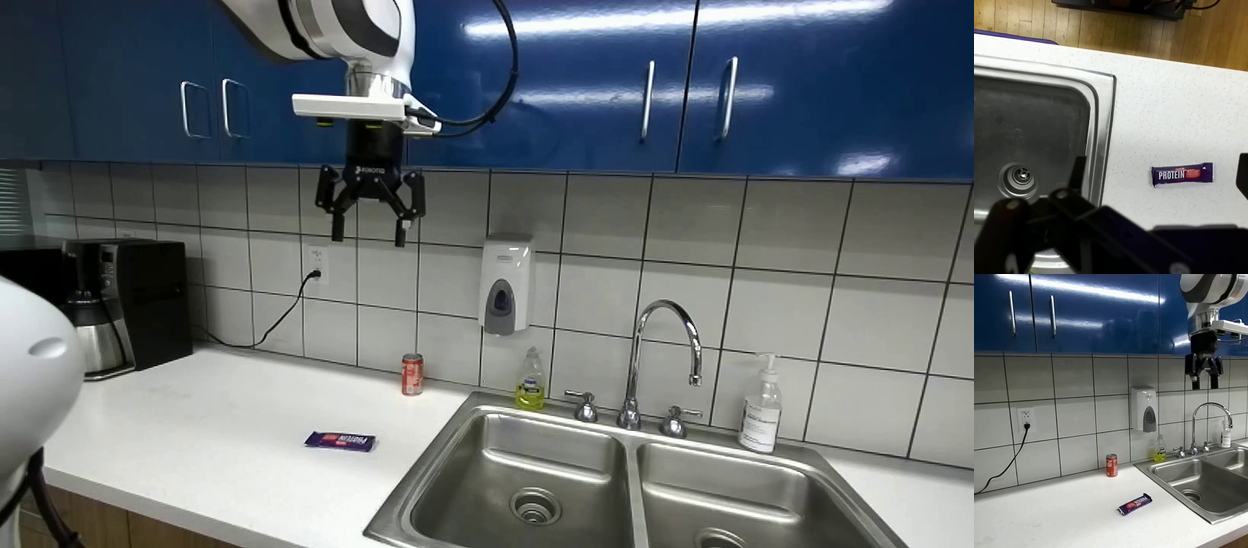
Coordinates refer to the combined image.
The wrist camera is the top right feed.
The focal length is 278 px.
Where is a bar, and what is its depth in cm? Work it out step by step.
Location: (1182, 174)
Opposite edges: (1151, 177), (1213, 171)
Span in pixels = sqrt((1213 - 1151)**2 + (177 - 171)**2) = 62 px
True span ~ 14.1 cm
Distance = focal length * true span / span in pixels = 278 * 14.1 / 62 = 63.2 cm
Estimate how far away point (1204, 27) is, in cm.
137.6
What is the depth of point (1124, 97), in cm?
59.0
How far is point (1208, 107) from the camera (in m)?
0.601
